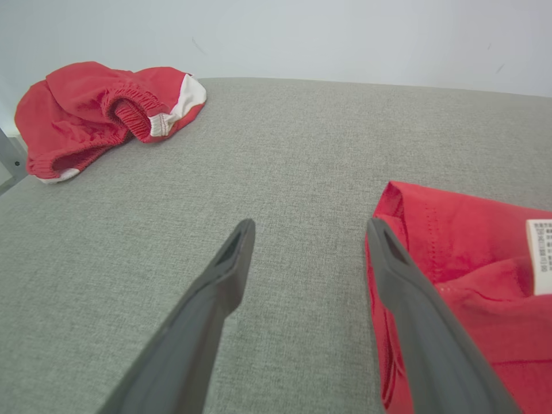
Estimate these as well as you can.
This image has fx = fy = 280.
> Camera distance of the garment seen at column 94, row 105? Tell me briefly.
Depth: 268 millimeters.
